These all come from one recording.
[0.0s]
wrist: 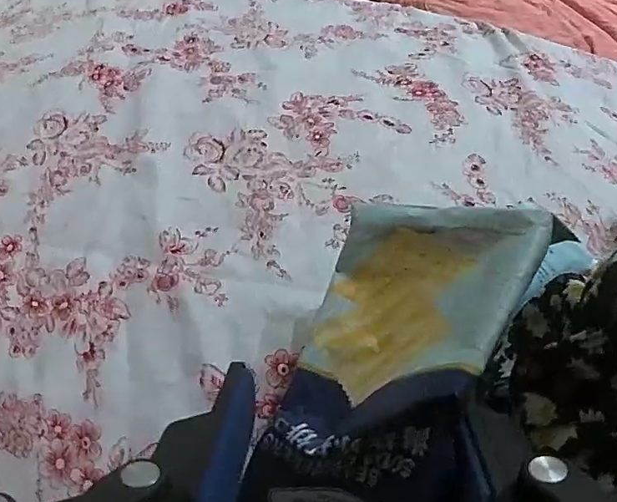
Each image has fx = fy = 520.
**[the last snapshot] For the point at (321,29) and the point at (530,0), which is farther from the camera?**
the point at (530,0)

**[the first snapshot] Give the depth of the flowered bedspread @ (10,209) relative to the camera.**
approximately 17.2 cm

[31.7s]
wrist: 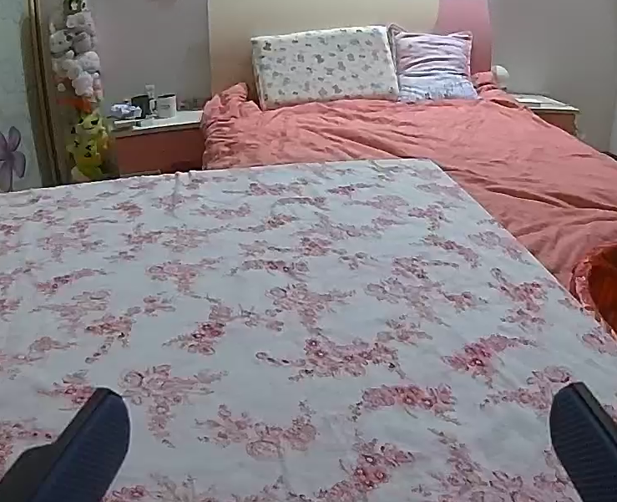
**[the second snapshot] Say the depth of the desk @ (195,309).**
approximately 38.3 cm

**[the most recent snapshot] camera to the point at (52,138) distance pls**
approximately 228.7 cm

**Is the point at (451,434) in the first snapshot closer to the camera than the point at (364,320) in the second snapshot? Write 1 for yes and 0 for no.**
1

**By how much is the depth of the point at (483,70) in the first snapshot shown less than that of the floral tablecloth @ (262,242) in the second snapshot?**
21.6 cm

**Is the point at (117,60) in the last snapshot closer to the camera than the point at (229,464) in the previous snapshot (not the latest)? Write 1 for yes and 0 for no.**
0

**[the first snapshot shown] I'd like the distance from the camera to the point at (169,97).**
approximately 22.5 cm

